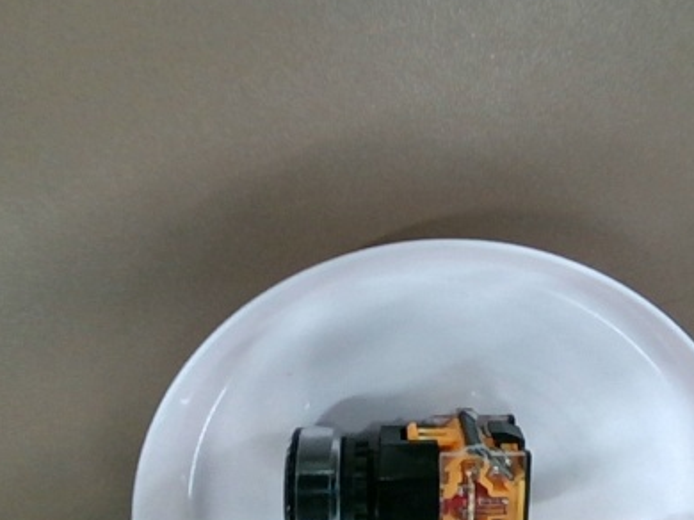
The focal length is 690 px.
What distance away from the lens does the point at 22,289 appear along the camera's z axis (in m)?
0.220

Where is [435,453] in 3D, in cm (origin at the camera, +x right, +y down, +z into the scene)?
(2.4, 5.3, 18.6)

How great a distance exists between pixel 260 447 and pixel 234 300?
4.7 centimetres

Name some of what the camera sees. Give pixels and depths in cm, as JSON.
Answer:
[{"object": "pink plate", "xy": [443, 312], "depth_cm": 20.1}, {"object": "switch", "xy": [410, 492], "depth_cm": 18.3}]

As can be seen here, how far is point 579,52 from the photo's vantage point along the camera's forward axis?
191mm

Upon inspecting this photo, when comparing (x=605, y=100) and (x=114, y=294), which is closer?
(x=605, y=100)

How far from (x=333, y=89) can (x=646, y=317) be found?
0.111 metres

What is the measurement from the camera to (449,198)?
0.202 m

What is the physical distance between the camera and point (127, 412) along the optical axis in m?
0.224

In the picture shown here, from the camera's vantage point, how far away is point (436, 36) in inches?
7.67

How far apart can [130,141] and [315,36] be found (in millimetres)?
61

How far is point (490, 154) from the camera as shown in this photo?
0.651 feet

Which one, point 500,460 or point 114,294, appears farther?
point 114,294

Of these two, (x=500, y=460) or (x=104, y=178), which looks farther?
(x=104, y=178)

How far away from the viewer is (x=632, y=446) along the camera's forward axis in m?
0.203

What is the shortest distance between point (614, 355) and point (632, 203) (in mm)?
45

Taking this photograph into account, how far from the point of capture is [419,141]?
200 mm

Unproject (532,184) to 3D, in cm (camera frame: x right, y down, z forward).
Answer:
(5.4, -2.2, 19.9)
